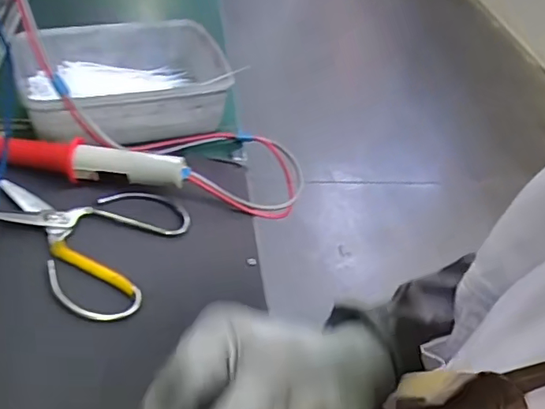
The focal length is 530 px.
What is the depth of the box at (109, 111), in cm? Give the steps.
Opposite edges: (17, 91), (233, 76)
True span ≈ 24.6 cm
Span in the image = √((233 − 17)² + (91 − 76)²) = 217 px
Depth = focal length × true span ÷ span in the image = 530 × 24.6 ÷ 217 = 60.1 cm
